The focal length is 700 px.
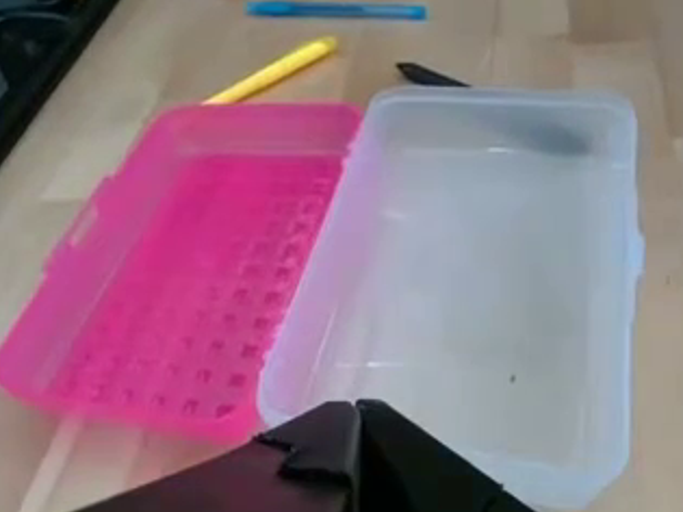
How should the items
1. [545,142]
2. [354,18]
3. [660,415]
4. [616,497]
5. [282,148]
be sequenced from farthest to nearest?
[354,18] > [282,148] > [545,142] > [660,415] > [616,497]

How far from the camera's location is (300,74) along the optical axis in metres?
0.508

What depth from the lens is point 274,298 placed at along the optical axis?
0.356 metres

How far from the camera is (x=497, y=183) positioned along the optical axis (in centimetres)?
38.7

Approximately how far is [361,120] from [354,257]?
9.0cm

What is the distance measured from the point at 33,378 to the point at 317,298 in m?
0.144

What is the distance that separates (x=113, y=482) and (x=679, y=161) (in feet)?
1.051

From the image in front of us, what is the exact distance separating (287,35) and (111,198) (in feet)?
0.729

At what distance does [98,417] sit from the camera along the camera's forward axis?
31.5 cm

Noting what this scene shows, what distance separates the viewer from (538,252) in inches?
13.74

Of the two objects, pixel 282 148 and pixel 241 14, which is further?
pixel 241 14

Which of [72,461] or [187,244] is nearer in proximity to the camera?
[72,461]

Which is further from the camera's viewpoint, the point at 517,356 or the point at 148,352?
the point at 148,352

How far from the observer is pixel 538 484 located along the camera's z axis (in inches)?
9.71

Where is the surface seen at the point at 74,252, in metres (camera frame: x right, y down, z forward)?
(-0.143, -0.002, 0.365)

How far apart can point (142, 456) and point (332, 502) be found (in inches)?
10.01

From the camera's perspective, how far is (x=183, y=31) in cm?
58.4

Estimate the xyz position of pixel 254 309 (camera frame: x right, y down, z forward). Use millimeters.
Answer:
(-44, 27, 351)

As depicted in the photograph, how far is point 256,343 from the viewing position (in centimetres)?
33.4

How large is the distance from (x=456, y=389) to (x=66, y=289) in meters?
0.204

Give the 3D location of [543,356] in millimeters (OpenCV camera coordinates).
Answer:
(85, 43, 306)

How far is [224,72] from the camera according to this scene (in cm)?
52.6

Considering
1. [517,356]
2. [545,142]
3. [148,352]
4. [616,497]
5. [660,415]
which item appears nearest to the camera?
[616,497]
